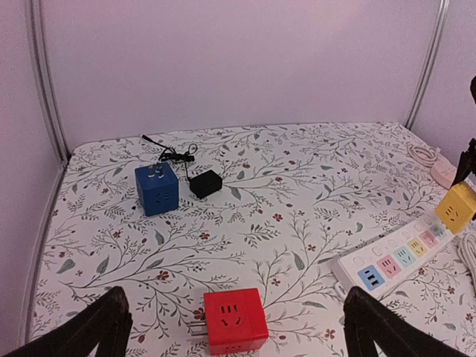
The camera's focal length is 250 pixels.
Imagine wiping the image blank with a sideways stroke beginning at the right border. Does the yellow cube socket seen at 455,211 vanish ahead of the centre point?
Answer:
yes
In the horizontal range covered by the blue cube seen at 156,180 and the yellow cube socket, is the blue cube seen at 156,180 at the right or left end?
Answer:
left
